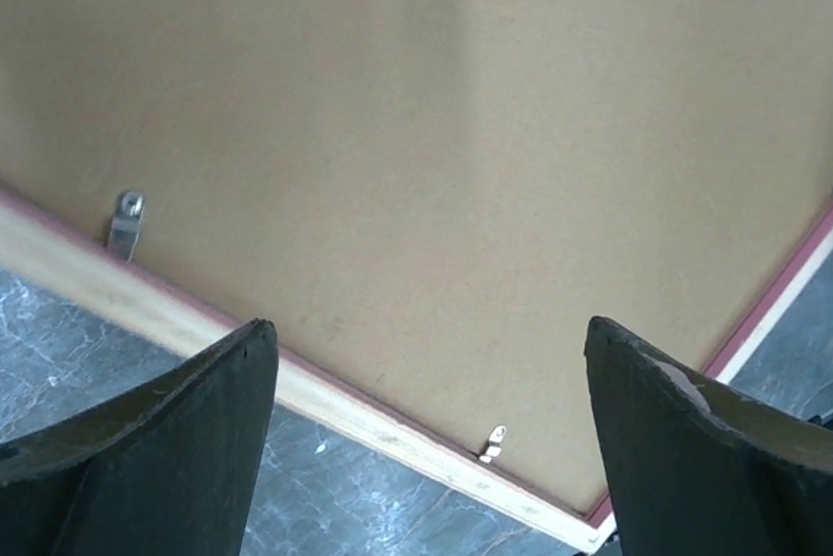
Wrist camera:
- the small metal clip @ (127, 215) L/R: left
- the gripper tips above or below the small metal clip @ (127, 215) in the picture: below
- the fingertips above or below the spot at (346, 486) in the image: above
